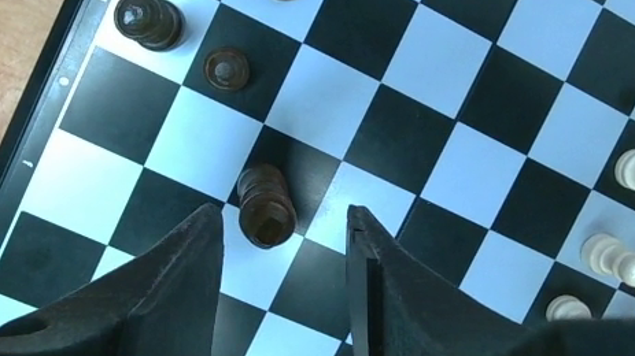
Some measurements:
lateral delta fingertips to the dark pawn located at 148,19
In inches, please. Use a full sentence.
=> Compared with the fingertips, the dark pawn located at 148,19 sits off to the side by 1.4 in to the left.
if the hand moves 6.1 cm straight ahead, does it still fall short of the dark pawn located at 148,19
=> no
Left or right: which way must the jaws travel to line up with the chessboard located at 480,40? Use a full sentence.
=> The chessboard located at 480,40 lies to the gripper's right.
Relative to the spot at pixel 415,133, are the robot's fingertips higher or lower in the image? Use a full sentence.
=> In the image, the robot's fingertips appear lower than the spot at pixel 415,133.
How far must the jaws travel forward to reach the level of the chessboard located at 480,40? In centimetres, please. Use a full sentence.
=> The approach-axis offset between the TCP and the chessboard located at 480,40 is 8.8 cm.
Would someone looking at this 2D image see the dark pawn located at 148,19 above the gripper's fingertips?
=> Yes.
